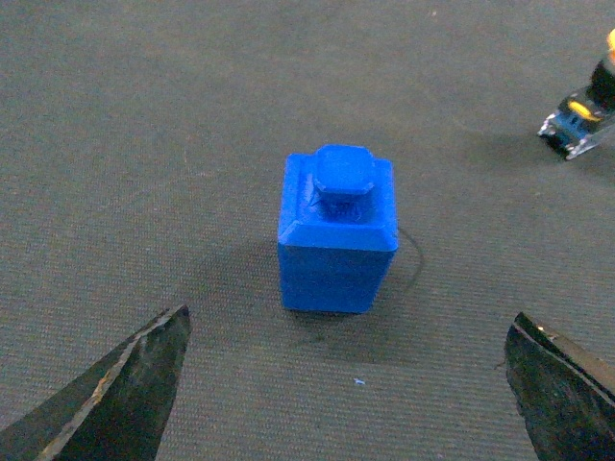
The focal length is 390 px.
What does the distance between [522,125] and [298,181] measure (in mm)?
217

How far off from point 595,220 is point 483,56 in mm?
178

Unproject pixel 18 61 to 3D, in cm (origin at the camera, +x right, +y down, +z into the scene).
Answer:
(-22.2, -13.4, 29.0)

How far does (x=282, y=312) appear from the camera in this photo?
0.20 meters

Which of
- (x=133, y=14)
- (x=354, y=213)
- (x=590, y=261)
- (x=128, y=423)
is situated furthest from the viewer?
(x=133, y=14)

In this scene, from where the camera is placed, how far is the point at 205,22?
0.34m

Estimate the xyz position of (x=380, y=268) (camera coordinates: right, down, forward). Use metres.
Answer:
(0.026, 0.012, 0.158)

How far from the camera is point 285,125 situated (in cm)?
27.1

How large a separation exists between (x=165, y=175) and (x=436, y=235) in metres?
0.17

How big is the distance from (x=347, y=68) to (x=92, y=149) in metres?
0.20

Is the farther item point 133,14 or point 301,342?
point 133,14

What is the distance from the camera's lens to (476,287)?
21.2 centimetres

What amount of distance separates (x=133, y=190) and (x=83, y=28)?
191 millimetres

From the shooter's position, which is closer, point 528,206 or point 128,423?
point 128,423

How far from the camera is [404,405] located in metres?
0.18

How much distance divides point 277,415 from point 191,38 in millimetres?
300

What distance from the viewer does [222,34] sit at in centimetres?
32.9

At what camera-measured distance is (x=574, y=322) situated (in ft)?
0.68

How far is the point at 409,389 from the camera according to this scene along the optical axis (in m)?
0.18

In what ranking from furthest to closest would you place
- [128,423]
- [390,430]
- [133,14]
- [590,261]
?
[133,14]
[590,261]
[390,430]
[128,423]

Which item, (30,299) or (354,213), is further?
(30,299)

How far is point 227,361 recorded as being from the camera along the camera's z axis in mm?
183

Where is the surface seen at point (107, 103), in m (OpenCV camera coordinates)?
(-0.147, -0.097, 0.273)
